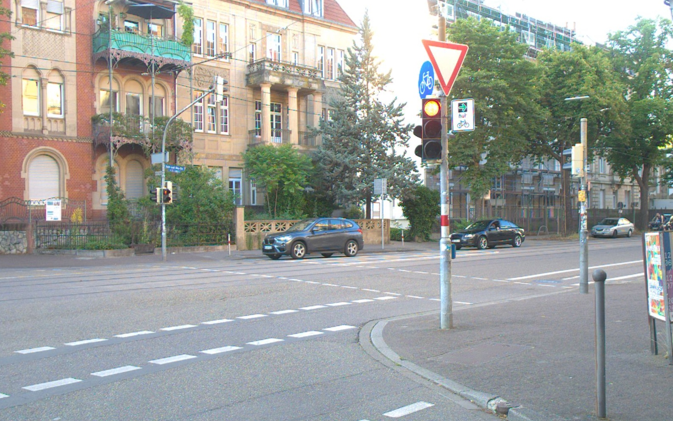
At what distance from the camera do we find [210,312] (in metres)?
11.5

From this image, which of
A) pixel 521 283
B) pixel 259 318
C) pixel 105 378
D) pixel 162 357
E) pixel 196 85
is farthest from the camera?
pixel 196 85

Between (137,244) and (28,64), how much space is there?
9.53 m

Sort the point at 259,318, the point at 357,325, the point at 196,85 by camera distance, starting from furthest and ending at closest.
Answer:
the point at 196,85, the point at 259,318, the point at 357,325

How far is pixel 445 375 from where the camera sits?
664 centimetres

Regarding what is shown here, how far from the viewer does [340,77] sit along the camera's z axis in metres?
40.0

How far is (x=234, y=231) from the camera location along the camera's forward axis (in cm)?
3326

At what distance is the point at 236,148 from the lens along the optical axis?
4042 centimetres

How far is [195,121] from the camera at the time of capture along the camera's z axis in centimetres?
3856

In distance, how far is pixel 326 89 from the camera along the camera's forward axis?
149 feet

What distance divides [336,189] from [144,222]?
11.0 m

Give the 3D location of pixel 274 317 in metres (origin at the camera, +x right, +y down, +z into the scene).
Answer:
(-1.00, 1.64, 11.00)

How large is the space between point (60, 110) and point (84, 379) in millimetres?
30963

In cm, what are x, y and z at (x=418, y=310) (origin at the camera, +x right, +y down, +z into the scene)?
(144, 166, 1192)

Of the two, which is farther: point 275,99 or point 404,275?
point 275,99

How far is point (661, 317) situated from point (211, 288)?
10.5 metres

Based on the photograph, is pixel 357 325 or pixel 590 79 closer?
pixel 357 325

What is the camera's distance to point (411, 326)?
32.9 feet

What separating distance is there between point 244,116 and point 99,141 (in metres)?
9.35

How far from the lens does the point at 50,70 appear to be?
3317 centimetres

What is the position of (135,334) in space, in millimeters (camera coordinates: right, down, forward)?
(-2774, 1628, 9528)

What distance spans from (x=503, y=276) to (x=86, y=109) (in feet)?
78.5

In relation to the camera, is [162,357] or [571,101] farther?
[571,101]
